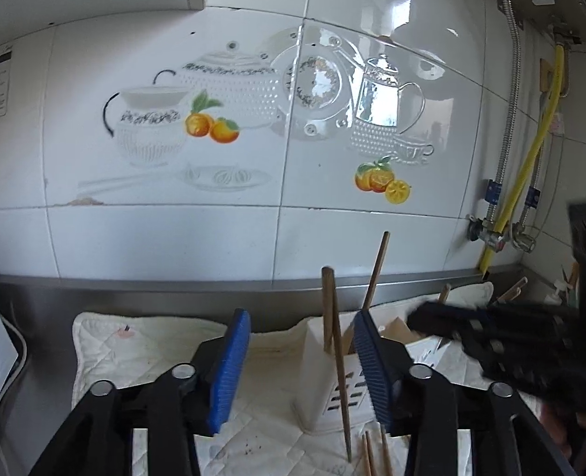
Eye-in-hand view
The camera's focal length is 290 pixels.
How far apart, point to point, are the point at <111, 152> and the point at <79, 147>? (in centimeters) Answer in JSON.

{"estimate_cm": 4.8}

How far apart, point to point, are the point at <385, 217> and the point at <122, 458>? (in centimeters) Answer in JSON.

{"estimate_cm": 42.5}

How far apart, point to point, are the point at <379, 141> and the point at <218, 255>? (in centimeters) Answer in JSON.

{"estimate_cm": 27.0}

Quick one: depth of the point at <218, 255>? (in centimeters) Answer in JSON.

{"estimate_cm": 37.6}

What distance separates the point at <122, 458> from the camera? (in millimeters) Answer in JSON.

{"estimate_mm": 49}

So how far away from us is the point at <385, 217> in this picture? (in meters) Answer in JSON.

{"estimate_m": 0.420}

